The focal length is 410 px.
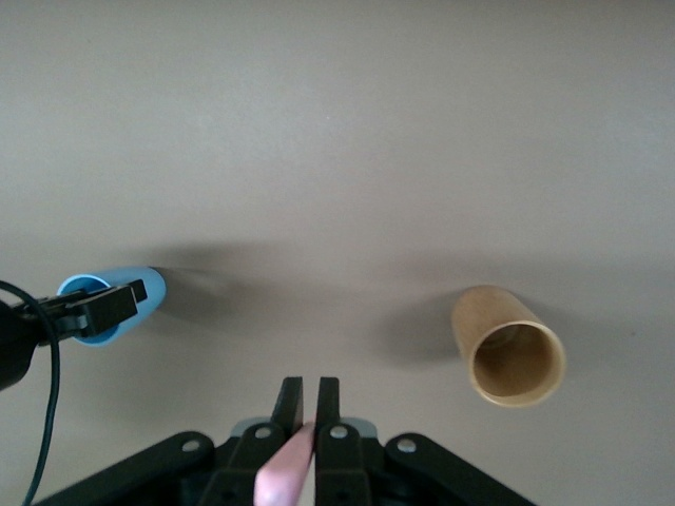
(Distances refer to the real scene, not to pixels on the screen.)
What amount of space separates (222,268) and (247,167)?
131 millimetres

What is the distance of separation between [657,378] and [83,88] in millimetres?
768

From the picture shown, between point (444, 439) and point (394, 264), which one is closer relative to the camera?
point (394, 264)

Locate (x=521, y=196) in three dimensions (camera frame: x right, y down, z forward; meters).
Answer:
(0.202, -0.065, 0.452)

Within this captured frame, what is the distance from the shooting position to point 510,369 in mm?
427

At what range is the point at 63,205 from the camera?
530 mm

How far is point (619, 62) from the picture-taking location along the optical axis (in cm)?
41.4

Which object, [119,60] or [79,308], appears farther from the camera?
[119,60]

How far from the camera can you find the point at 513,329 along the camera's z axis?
47.3cm

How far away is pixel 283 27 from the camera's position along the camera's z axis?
452mm

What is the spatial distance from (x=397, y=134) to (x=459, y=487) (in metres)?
0.412

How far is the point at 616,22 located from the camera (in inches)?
16.04

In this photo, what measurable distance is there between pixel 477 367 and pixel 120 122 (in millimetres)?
505

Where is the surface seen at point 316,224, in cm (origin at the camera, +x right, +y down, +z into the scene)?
(-2.8, -3.7, 48.9)

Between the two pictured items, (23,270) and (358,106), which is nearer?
(358,106)

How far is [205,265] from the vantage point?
1.704 ft

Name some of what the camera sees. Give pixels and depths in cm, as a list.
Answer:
- pink chopstick (285, 474): 9.7 cm
- orange-brown cup (512, 358): 44.5 cm

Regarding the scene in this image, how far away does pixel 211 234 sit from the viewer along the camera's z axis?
51.0 cm
